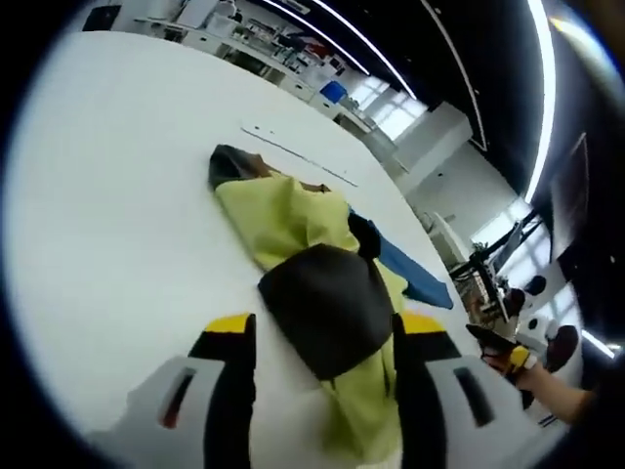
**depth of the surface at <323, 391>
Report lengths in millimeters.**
125 mm

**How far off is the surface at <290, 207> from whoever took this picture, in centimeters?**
16.5 cm

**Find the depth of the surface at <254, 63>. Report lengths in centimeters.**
215.2 cm

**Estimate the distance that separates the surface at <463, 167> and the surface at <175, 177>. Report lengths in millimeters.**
5678 mm

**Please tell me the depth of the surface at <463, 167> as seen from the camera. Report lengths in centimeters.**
416.9 cm

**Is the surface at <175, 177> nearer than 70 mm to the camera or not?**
no

